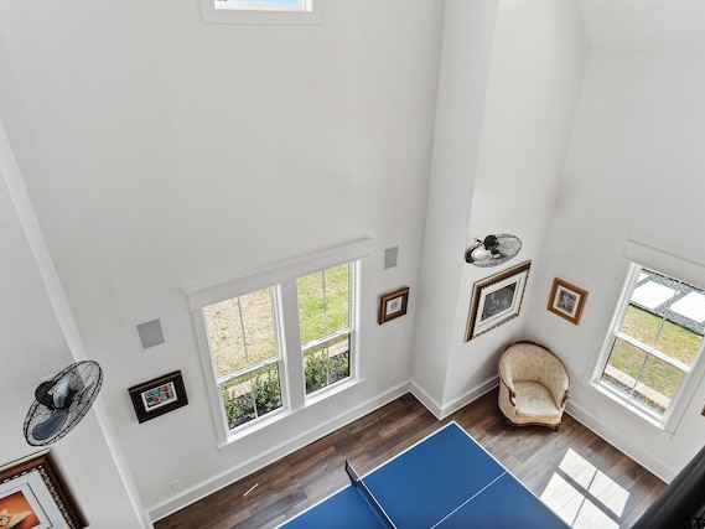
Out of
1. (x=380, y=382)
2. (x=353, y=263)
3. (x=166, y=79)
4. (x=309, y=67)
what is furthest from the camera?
(x=380, y=382)

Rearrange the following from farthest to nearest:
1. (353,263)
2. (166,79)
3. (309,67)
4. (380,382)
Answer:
(380,382) → (353,263) → (309,67) → (166,79)

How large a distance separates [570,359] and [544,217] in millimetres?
1854

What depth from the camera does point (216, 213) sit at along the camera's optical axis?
363cm

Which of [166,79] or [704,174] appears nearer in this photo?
[166,79]

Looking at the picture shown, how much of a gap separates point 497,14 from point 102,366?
4.26 meters

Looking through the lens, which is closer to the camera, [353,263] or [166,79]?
[166,79]

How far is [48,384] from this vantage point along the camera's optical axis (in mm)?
2623

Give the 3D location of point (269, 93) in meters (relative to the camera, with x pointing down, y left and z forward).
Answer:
(-1.33, 0.65, 3.50)

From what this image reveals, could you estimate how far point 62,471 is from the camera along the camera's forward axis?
3.13 m

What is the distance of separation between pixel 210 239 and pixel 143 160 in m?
0.80

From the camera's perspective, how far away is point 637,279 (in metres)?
4.82

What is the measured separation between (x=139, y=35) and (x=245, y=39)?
723mm

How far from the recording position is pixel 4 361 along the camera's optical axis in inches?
105

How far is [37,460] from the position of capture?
2.95 metres

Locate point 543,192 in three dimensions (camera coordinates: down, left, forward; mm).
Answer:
(-797, -2113, 5034)

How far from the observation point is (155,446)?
4.20m

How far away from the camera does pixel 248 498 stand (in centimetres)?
485

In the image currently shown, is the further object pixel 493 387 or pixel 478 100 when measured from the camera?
pixel 493 387

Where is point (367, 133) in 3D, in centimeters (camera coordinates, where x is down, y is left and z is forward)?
(-121, -14, 417)

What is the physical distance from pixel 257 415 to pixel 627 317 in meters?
4.22

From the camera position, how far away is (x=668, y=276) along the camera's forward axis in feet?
14.8

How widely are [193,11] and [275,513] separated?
462 cm
